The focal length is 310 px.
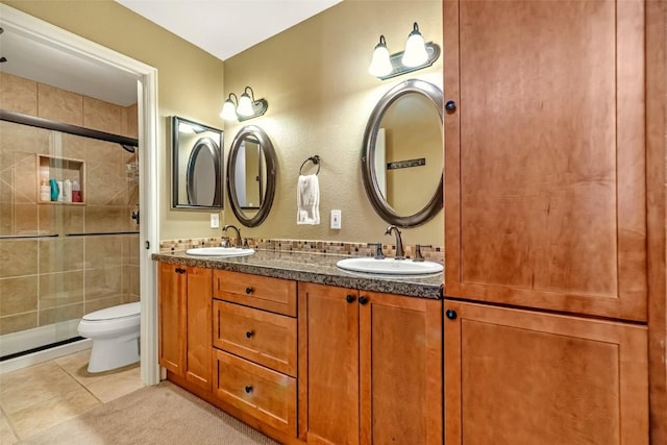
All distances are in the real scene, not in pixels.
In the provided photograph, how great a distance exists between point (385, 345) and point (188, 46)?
253 cm

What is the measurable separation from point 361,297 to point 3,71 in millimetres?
3480

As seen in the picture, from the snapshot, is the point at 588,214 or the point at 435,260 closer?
the point at 588,214

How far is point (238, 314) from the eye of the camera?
1.58 meters

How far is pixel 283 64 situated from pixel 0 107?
240 centimetres

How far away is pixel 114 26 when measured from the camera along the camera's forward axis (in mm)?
1930

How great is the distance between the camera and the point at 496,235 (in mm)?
936

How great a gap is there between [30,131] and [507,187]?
365cm

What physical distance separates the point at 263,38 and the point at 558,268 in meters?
2.41

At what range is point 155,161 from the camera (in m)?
2.10

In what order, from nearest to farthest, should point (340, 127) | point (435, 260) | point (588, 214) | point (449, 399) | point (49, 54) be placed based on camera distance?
1. point (588, 214)
2. point (449, 399)
3. point (435, 260)
4. point (340, 127)
5. point (49, 54)

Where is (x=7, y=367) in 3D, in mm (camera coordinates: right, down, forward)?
(-2329, 1036, 2193)

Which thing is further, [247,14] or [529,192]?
[247,14]

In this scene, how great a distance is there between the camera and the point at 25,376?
7.01ft

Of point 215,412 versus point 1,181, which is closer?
point 215,412

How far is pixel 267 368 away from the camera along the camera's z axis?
1452 mm

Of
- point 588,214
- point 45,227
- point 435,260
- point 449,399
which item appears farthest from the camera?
point 45,227

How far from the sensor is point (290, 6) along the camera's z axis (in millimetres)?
1991

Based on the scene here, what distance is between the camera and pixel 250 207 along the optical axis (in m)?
2.42

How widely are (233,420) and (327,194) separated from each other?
1.40 meters

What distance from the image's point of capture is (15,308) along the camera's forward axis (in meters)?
2.62

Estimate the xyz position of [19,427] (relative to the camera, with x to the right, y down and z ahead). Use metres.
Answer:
(-1.64, 1.07, 1.60)

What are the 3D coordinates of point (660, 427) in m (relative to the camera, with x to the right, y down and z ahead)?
(0.81, 0.51, 0.76)
